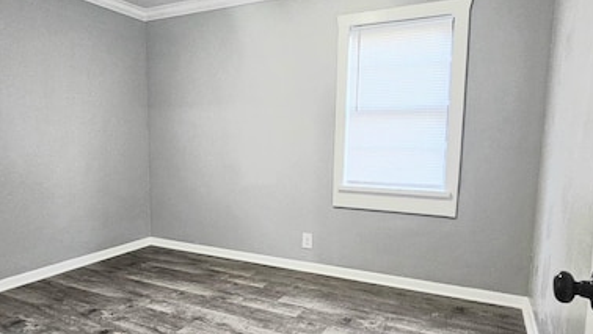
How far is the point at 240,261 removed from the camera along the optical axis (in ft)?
13.0

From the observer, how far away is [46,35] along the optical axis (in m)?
3.31

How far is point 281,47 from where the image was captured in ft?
12.1

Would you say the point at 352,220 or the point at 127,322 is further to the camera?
the point at 352,220

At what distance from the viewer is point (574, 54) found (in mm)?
2028

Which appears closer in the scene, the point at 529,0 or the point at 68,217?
the point at 529,0

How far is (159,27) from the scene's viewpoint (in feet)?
14.0

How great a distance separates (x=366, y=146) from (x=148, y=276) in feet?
7.24

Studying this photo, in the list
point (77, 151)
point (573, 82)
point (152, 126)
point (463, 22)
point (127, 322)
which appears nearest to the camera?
point (573, 82)

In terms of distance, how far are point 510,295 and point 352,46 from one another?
2263 mm

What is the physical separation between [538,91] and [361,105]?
4.02ft

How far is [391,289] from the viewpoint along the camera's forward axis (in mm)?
3320

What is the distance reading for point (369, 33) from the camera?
341 cm

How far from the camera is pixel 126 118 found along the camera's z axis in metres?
4.11

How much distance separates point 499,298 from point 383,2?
7.96ft

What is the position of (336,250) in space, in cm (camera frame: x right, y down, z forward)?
(34, 74, 358)

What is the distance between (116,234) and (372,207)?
2.61 m

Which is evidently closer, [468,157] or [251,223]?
[468,157]

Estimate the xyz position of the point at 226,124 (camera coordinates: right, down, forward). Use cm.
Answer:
(-71, -41, 398)

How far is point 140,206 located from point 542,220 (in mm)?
3661

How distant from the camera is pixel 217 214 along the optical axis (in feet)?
13.4

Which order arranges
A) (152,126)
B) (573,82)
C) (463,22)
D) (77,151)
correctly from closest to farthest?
(573,82) → (463,22) → (77,151) → (152,126)

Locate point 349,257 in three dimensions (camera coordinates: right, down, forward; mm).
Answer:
(442, 799, 3535)
